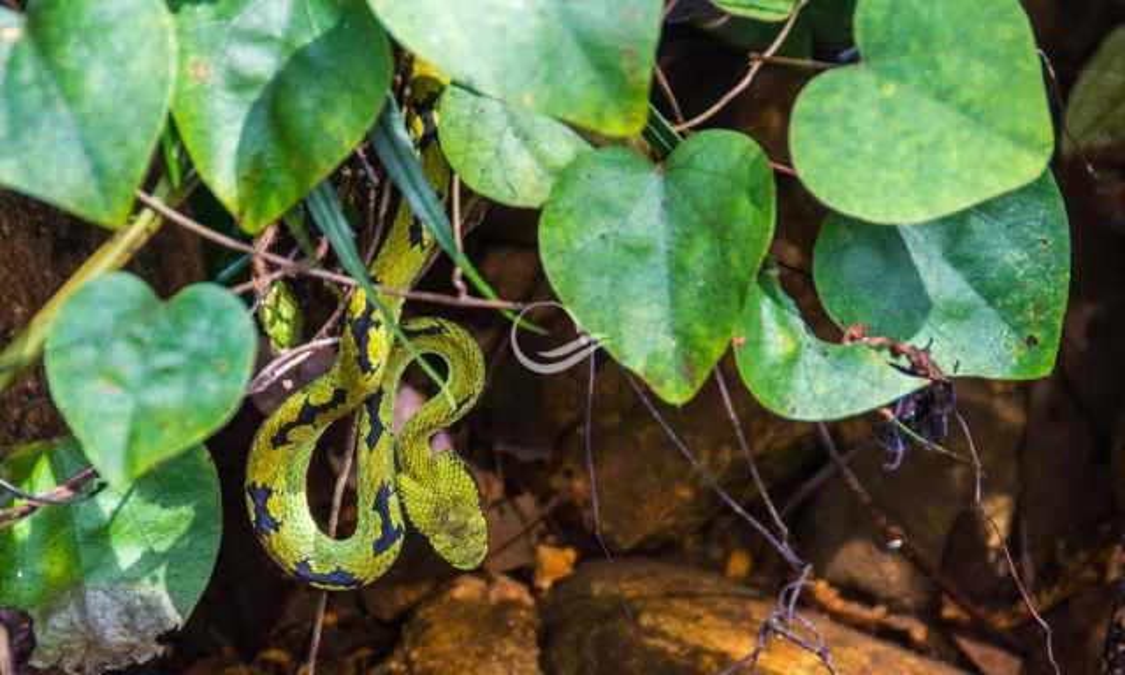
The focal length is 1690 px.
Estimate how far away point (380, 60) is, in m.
0.466
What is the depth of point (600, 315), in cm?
48.3
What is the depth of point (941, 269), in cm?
52.7
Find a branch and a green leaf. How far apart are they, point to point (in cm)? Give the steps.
Branch: at (306, 268), depth ≈ 49.1 cm
Green leaf: at (660, 250), depth ≈ 48.9 cm
Offset in the image plane ≈ 10.3 cm
Depth offset = 49.1 - 48.9 = 0.2 cm
Straight-line distance = √(offset in the image plane² + depth offset²) = √(10.3² + 0.2²) = 10.3 cm
